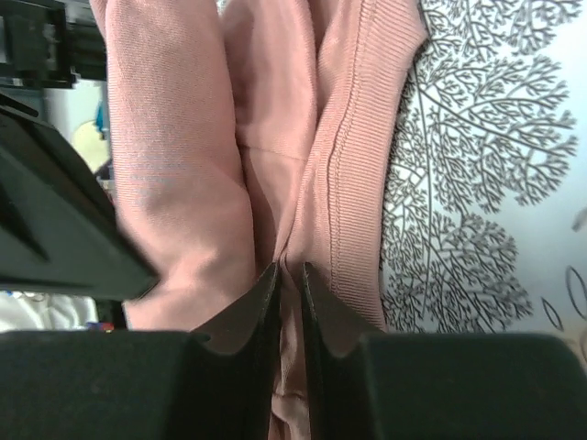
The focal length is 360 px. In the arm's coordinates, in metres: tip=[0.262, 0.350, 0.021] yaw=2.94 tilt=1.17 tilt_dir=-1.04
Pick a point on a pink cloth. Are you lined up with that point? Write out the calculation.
Pink cloth: pixel (300, 77)
Going straight down, the gripper lands at: (290, 270)
Gap right in the image ~ 0.017 m
Gap up in the image ~ 0.072 m
Image right, in the arm's axes = (cos(yaw), sin(yaw)) = (cos(2.94), sin(2.94)) = (-0.980, 0.200)
Image up, in the arm's axes = (-sin(yaw), cos(yaw)) = (-0.200, -0.980)
Move = gap right * image right + gap up * image up = 0.017 * (-0.980, 0.200) + 0.072 * (-0.200, -0.980) = (-0.031, -0.067) m
Target = tip + move = (0.262, 0.350) + (-0.031, -0.067) = (0.231, 0.283) m
Distance to move = sqrt((-0.031)**2 + (-0.067)**2) = 0.074 m
Lined up (within 0.02 m)? 0.074 >= 0.02, so no
